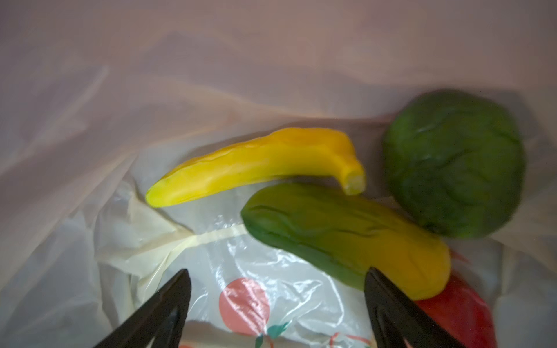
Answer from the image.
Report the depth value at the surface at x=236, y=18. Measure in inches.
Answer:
7.0 inches
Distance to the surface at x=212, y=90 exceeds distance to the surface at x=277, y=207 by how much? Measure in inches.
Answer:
2.3 inches
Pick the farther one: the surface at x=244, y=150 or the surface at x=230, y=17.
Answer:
the surface at x=230, y=17
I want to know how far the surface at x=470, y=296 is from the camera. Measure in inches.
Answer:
4.5 inches
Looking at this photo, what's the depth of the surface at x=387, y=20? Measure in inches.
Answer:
5.9 inches
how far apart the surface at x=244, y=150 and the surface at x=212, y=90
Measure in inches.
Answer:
3.1 inches
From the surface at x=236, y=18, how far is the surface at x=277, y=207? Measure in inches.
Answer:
6.5 inches
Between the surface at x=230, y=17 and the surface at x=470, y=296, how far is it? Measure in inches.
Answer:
10.3 inches
